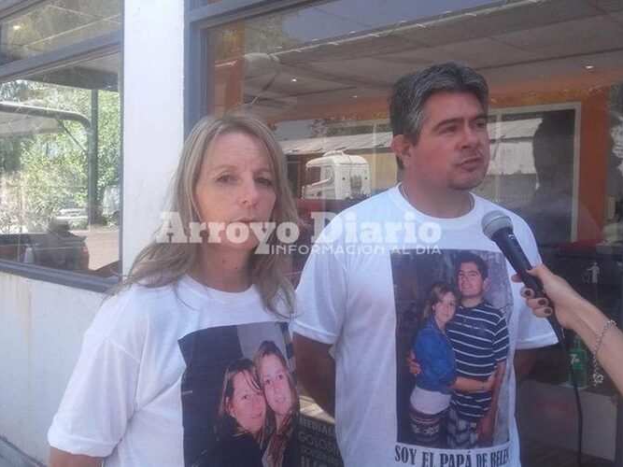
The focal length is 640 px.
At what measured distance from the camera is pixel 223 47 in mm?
3020

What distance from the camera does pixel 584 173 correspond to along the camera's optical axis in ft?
12.1

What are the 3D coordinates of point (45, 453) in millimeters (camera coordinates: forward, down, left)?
(3929, 1360, 1646)

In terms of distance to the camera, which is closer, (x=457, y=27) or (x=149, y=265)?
(x=149, y=265)

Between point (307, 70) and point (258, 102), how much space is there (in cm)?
77

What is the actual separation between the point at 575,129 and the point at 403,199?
97.8 inches

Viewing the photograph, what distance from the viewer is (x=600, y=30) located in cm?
346

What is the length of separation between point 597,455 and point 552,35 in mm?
2889

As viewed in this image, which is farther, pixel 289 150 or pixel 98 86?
pixel 98 86

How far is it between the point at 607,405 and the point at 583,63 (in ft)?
7.94

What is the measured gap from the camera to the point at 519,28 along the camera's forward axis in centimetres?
401

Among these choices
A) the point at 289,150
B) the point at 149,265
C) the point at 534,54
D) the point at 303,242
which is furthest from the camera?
the point at 534,54

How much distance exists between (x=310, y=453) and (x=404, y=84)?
165 cm

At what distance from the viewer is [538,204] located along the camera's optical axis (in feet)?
12.8

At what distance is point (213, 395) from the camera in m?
1.34

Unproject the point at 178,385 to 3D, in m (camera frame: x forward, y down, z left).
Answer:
(1.32, 0.31, 0.27)

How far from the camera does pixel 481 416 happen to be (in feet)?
5.69

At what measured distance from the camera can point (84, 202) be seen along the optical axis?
4.00m

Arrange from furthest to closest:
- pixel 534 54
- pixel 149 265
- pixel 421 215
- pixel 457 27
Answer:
1. pixel 534 54
2. pixel 457 27
3. pixel 421 215
4. pixel 149 265

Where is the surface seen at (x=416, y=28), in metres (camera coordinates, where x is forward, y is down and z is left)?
(3.66, -1.17, -0.59)

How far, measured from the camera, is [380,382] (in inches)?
69.2

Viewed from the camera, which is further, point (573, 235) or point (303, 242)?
point (573, 235)

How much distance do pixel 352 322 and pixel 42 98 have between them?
337 centimetres
